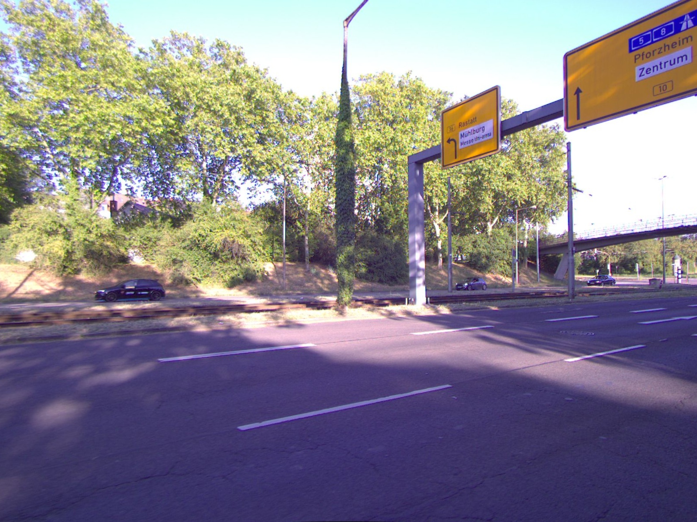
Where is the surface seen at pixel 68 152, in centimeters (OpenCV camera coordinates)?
(-2125, -792, 3264)

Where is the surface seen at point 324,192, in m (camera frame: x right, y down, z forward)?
(-2.77, -7.57, 49.21)

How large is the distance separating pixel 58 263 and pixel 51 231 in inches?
90.8

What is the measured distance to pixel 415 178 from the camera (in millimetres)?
16810

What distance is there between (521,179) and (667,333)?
5000 cm

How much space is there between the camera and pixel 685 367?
6.81m

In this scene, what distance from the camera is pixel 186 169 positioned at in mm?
36704

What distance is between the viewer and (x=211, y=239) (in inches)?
1322

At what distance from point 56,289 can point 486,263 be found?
48810 mm

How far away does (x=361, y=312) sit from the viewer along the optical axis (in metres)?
14.1

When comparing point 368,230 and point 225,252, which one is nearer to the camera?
point 225,252

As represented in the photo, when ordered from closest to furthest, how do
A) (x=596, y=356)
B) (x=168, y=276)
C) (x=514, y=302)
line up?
(x=596, y=356) → (x=514, y=302) → (x=168, y=276)

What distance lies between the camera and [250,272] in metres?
38.5

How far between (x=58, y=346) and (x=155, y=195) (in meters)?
33.7

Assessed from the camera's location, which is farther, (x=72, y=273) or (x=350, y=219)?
(x=72, y=273)

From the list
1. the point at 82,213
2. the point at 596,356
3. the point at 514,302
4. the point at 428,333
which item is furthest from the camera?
the point at 82,213

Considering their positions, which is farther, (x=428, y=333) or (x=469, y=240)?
(x=469, y=240)

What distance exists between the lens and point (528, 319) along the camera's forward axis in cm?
1324

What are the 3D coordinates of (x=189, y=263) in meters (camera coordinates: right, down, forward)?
(-13.20, 0.19, 35.64)

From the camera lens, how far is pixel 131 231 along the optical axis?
1545 inches

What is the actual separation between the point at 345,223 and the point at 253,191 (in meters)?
31.0

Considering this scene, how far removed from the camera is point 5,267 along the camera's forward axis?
3139 centimetres

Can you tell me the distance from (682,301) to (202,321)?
73.1ft
